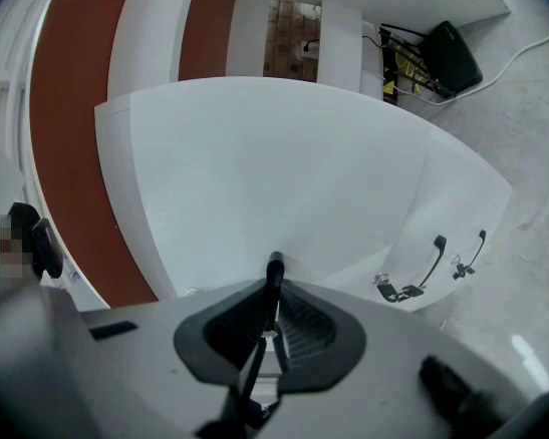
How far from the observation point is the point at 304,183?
0.11 metres

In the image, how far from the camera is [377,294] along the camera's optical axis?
153 millimetres

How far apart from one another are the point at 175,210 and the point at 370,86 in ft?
2.71

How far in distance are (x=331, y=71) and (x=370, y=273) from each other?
0.58 metres

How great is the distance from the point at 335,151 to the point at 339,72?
21.17 inches

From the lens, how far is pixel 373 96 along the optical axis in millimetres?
468

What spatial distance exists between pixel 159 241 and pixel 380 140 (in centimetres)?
20.3

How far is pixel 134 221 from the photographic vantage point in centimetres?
11.7

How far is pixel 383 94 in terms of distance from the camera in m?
0.46

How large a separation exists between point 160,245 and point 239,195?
0.10 meters

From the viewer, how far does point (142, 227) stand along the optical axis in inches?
4.73

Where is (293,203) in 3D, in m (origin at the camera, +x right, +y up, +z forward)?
(0.014, 0.012, 0.112)

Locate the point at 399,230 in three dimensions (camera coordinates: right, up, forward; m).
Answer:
(0.112, -0.012, 0.114)

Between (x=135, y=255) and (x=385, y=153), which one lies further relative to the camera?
(x=135, y=255)

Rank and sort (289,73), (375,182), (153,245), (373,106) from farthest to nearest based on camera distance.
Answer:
(289,73) > (153,245) > (375,182) > (373,106)

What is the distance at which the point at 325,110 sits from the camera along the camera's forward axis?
0.07m

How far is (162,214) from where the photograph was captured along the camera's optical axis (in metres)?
0.12

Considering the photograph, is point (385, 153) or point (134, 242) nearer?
point (385, 153)

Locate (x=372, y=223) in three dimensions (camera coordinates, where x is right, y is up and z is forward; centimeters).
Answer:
(7.8, -0.4, 10.8)

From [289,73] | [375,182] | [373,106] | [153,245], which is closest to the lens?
[373,106]

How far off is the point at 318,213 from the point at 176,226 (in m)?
0.12

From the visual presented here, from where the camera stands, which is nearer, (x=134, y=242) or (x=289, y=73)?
(x=134, y=242)

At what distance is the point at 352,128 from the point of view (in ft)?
0.26
